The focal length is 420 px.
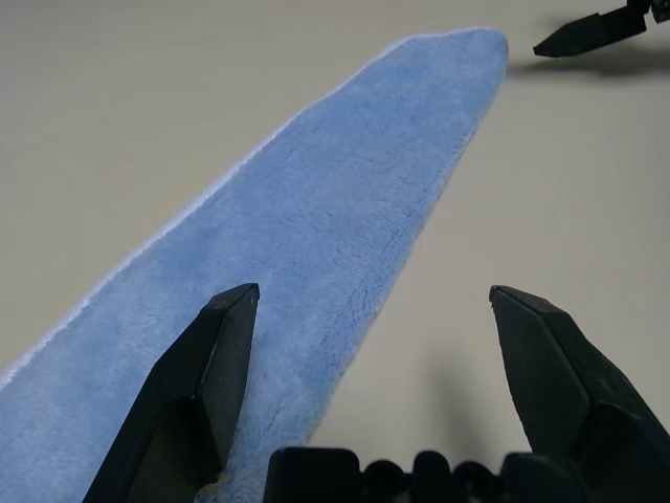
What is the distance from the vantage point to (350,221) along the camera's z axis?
0.700ft

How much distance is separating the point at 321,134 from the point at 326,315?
0.133m

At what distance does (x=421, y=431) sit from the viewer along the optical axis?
0.507 ft

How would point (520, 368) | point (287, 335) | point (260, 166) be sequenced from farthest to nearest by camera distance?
point (260, 166)
point (287, 335)
point (520, 368)

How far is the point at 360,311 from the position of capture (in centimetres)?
18.1

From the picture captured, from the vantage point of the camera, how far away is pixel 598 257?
8.09 inches

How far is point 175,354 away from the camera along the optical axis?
87mm

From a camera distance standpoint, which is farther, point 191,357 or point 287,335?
point 287,335

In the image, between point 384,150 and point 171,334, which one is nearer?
point 171,334

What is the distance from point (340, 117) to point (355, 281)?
13.4 cm

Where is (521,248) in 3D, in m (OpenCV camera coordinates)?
(0.096, -0.003, 0.212)

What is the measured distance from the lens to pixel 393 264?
19.9 cm

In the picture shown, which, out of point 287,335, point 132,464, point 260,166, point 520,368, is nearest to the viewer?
point 132,464

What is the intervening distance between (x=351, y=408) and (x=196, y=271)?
0.094 metres

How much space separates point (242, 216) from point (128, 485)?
0.165 meters

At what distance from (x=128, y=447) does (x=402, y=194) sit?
0.188 metres

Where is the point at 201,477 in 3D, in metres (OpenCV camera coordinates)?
(-0.029, 0.047, 0.087)

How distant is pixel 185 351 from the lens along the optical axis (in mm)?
88

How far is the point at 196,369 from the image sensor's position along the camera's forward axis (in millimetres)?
83

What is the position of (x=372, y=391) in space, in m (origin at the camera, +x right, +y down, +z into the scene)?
(0.015, 0.055, 0.166)

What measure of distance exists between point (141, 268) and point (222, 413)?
0.423 ft

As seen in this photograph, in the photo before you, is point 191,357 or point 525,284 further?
point 525,284

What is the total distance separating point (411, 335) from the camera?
18.2 centimetres
